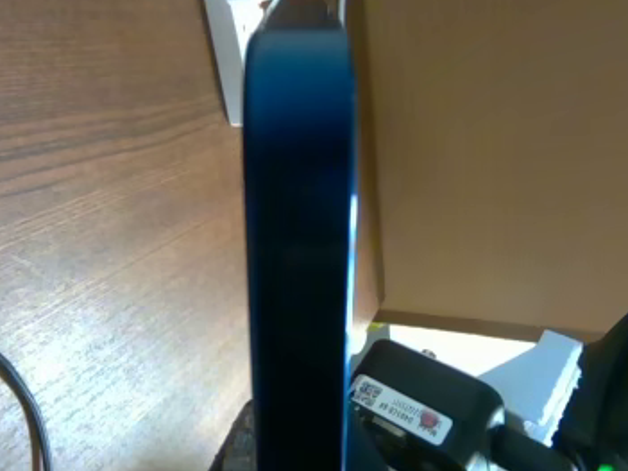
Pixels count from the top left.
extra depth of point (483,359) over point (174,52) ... 56 centimeters
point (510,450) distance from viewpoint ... 16 centimeters
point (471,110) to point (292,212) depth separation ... 80 centimeters
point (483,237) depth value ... 91 centimeters
